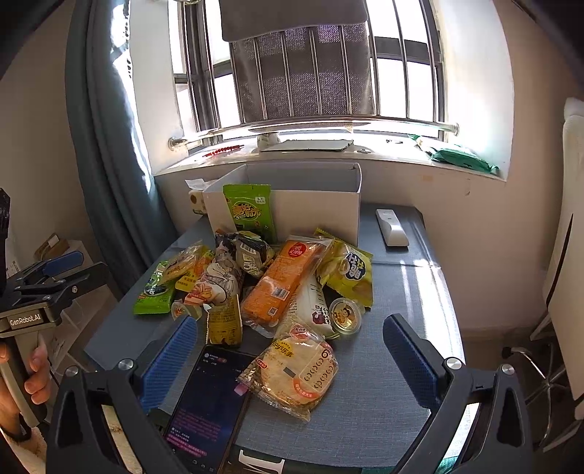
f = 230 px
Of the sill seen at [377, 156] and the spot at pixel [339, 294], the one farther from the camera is the sill seen at [377, 156].
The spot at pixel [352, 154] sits 56 centimeters from the camera.
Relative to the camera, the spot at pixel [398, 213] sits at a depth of 50 centimeters.
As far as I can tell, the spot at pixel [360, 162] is 51 centimeters from the camera.
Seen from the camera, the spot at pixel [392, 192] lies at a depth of 53 centimeters.
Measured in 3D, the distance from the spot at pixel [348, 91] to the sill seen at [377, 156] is 47 centimeters.
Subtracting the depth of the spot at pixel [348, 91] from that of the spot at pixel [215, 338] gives -49 centimeters.
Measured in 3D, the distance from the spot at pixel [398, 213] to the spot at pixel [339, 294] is 31 centimeters.
